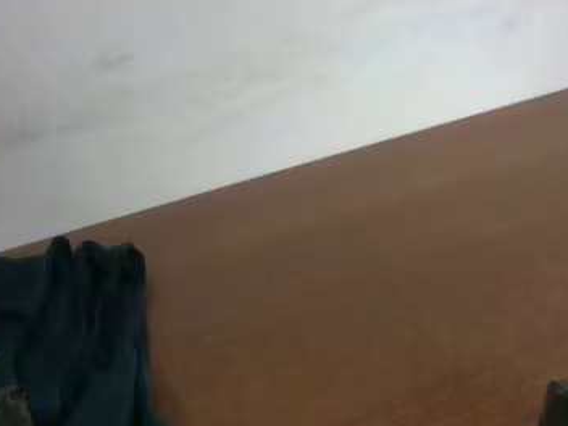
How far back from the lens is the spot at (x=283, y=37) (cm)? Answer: 58
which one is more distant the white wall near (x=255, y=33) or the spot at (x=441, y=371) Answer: white wall near (x=255, y=33)
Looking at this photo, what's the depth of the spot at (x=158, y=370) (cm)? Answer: 37
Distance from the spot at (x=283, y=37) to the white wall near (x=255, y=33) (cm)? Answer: 3
